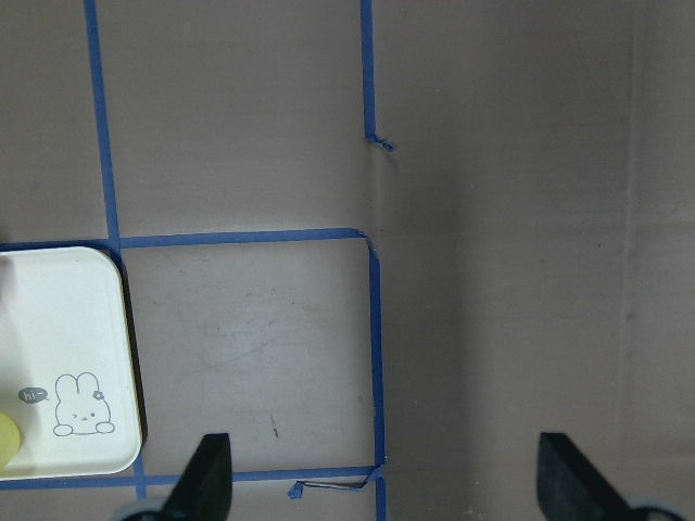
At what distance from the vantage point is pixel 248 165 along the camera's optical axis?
1.502 ft

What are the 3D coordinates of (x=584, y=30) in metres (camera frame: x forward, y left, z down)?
(0.446, -0.208, -0.206)

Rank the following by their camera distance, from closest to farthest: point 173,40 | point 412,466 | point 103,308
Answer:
point 173,40, point 103,308, point 412,466

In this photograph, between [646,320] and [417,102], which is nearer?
[417,102]

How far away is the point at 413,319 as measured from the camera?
48.2cm

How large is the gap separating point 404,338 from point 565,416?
0.592 feet

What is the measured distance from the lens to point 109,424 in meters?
0.489

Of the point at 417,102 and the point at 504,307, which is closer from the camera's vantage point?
the point at 417,102

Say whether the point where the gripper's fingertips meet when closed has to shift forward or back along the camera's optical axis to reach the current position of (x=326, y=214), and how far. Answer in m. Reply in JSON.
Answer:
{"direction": "forward", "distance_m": 0.305}

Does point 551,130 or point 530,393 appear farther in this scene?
point 530,393

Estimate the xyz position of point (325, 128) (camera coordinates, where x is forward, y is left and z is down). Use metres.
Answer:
(0.454, 0.023, -0.121)

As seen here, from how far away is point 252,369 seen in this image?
19.13 inches

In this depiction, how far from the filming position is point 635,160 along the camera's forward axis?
46.4 centimetres

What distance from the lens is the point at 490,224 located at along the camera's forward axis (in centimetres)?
47.0

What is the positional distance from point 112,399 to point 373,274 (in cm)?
27.9

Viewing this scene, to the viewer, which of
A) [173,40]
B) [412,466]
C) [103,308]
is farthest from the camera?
[412,466]

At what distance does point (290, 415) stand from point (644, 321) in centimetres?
35.5

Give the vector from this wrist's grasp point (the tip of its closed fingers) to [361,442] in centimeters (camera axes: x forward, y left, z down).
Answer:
(33.9, 0.2, 12.1)

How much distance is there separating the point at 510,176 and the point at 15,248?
46.2 cm

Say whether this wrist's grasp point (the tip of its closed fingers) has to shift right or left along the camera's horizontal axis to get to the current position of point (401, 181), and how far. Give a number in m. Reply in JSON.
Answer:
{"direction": "right", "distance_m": 0.034}

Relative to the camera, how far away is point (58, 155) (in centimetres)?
45.4

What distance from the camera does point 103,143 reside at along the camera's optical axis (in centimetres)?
45.3

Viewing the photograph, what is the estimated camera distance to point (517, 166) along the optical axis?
46.2 cm

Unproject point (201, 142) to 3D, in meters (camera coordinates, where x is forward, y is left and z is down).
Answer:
(0.454, 0.134, -0.108)

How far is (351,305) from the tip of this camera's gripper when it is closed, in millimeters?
319

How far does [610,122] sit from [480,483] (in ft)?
1.215

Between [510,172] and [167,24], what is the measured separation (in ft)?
1.090
